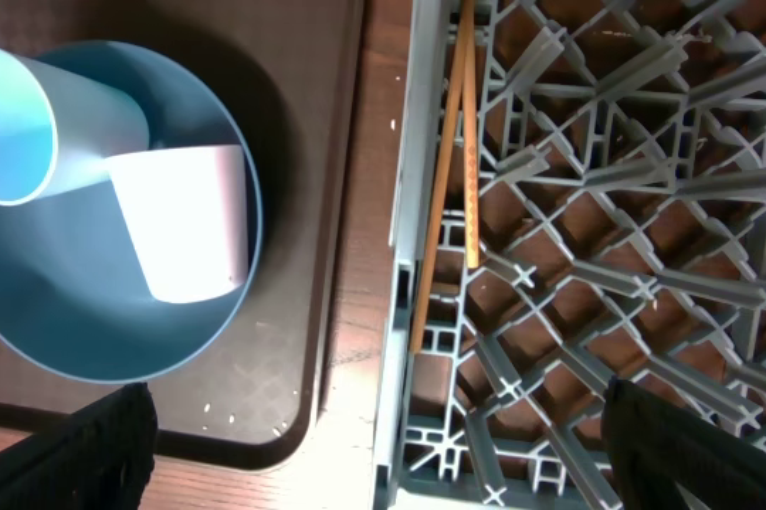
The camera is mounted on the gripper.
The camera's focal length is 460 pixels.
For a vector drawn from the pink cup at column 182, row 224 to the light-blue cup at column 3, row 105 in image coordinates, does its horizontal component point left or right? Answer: Left
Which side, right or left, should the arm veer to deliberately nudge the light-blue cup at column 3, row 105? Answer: Left
